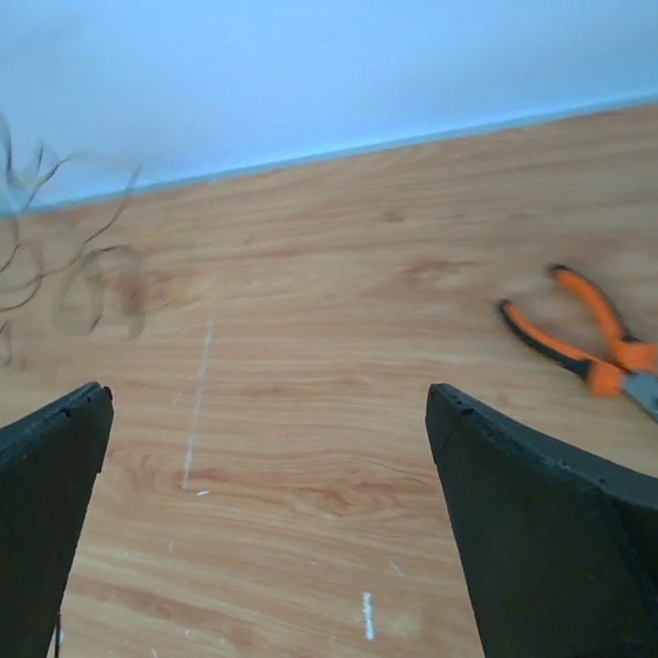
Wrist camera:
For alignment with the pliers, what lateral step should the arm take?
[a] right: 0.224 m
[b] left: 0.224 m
[a] right: 0.224 m

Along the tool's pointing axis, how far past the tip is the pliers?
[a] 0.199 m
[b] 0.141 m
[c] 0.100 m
[c] 0.100 m

